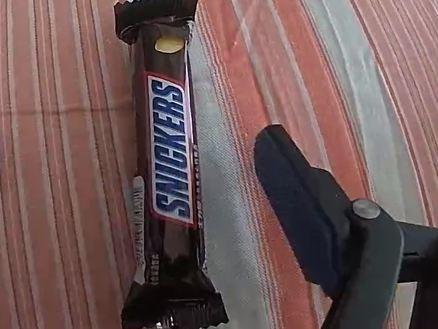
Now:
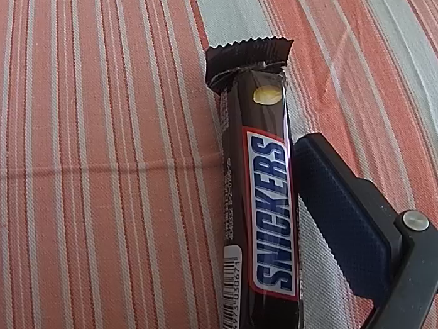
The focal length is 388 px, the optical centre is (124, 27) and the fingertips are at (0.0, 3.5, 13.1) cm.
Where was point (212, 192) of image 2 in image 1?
[123, 130]
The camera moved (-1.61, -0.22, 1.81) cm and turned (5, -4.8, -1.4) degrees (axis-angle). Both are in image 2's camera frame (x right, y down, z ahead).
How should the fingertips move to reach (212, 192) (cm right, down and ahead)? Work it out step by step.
Match in image 1: (123, 130)
Lens distortion: too large to triangulate
Estimated depth ≈ 10.4 cm
Right of the camera ≈ 2.6 cm
Down from the camera ≈ 4.8 cm
Offset = (right, down, depth) - fingertips = (2.6, 4.8, 10.4) - (0.0, 3.5, 13.1) = (2.6, 1.3, -2.7) cm
Would the fingertips close on that exact spot? maybe
